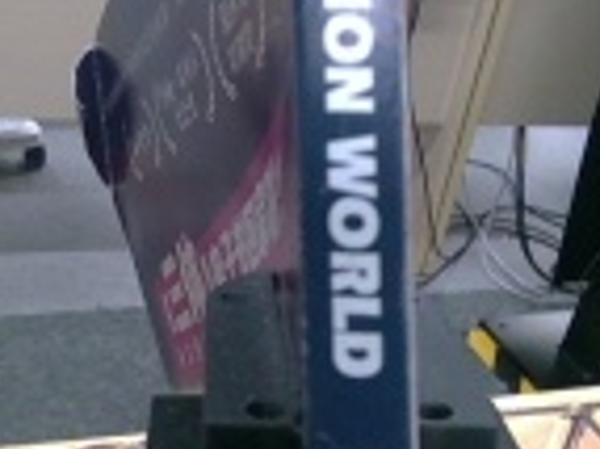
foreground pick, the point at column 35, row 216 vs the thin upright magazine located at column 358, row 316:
The thin upright magazine located at column 358, row 316
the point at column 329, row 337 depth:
6.3 cm
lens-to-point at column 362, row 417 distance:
6.3 cm
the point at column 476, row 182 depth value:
229.7 cm
